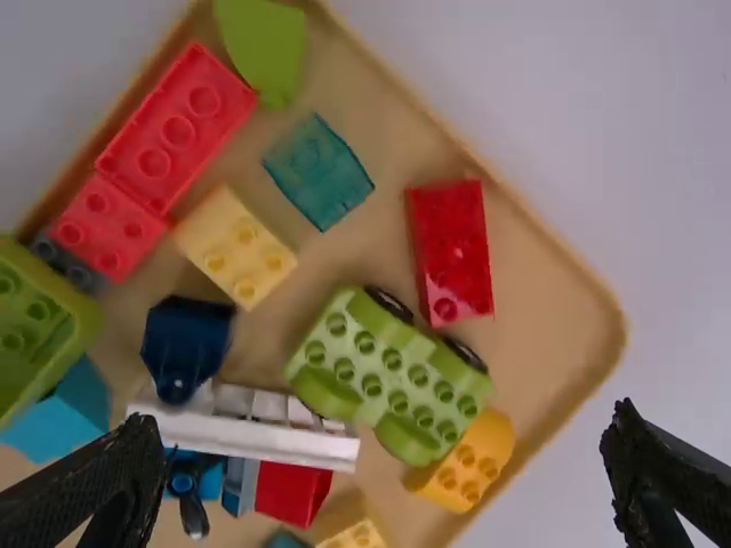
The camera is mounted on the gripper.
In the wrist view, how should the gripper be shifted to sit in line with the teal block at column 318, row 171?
Translate 1.0 inches left and 1.2 inches up.

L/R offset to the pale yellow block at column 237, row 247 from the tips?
About 2.3 inches left.

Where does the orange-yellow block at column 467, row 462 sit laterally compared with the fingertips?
Looks like 1.9 inches right.

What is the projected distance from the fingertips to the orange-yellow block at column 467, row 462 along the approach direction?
The orange-yellow block at column 467, row 462 is 3.8 inches ahead.

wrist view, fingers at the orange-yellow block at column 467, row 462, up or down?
It has to go down to point at the orange-yellow block at column 467, row 462.

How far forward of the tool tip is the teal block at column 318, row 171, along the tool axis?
4.7 inches or so.

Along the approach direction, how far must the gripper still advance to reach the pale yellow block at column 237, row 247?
4.1 inches along the approach axis.

